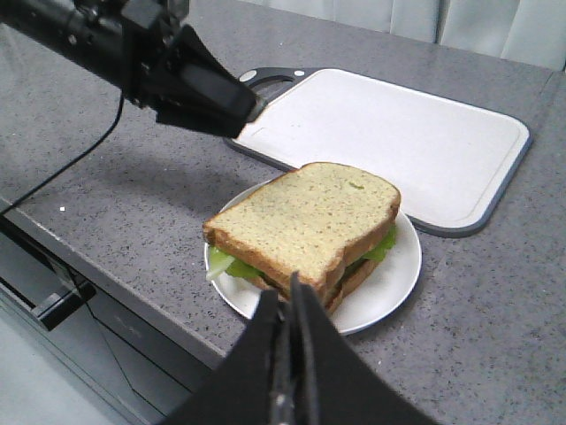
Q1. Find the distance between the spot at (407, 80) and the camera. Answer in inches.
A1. I'd estimate 25.3in.

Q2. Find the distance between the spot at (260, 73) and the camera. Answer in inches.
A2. I'd estimate 24.7in.

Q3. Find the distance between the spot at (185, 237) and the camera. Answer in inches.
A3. I'd estimate 16.2in.

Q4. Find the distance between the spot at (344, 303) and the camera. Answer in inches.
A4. I'd estimate 13.7in.

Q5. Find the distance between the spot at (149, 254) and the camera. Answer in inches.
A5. I'd estimate 15.6in.

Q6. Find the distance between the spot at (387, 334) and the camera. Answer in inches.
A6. I'd estimate 13.0in.

